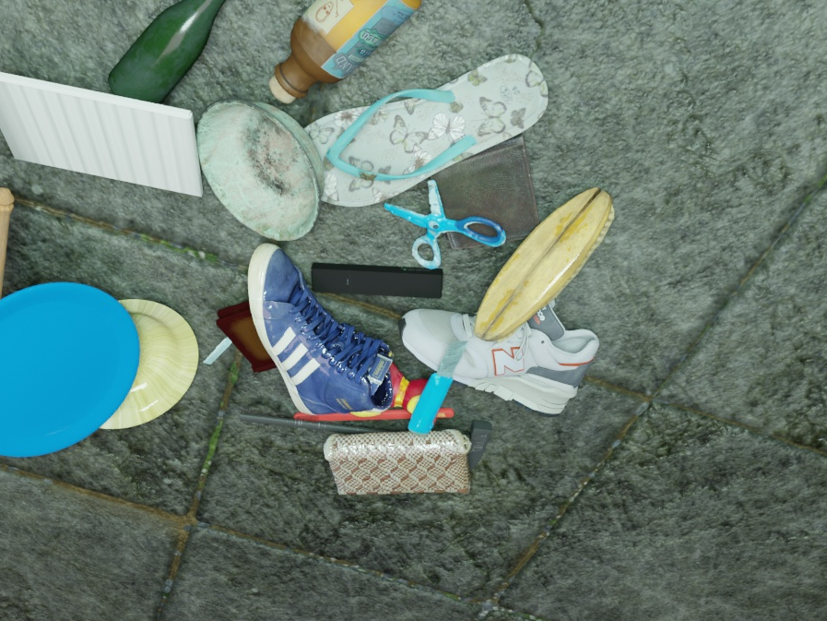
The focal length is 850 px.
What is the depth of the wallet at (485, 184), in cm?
87.5
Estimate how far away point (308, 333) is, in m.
0.908
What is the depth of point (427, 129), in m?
0.792
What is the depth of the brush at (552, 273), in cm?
87.8
